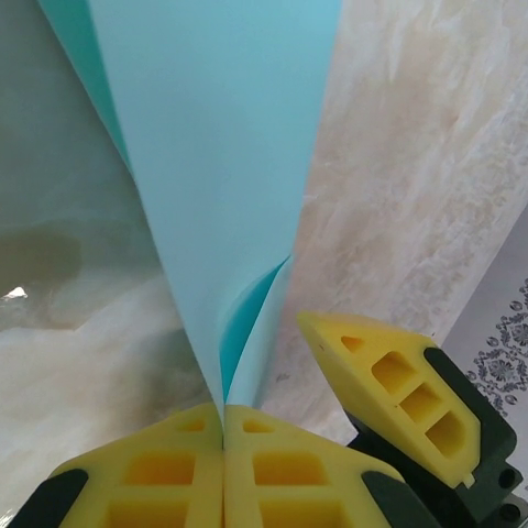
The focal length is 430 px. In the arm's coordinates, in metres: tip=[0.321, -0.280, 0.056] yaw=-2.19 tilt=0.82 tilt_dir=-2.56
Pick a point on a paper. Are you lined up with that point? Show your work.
Paper: pixel (218, 165)
Spot straight below the gripper: (116, 323)
Offset right in the picture ≈ 0.038 m
Offset up in the picture ≈ 0.033 m
Picture right, in the arm's axes = (cos(yaw), sin(yaw)) = (cos(-2.19), sin(-2.19)) = (-0.580, -0.814)
Picture up, in the arm's axes = (-sin(yaw), cos(yaw)) = (0.814, -0.580)
Move = offset right × picture right + offset up × picture up = 0.038 × (-0.580, -0.814) + 0.033 × (0.814, -0.580) = (0.005, -0.050) m
New position = tip + move = (0.321, -0.280) + (0.005, -0.050) = (0.326, -0.330) m
Distance to move = √(0.005² + (-0.050)²) = 0.050 m
Lined up (within 0.02 m)? 0.050 ≥ 0.02, so no
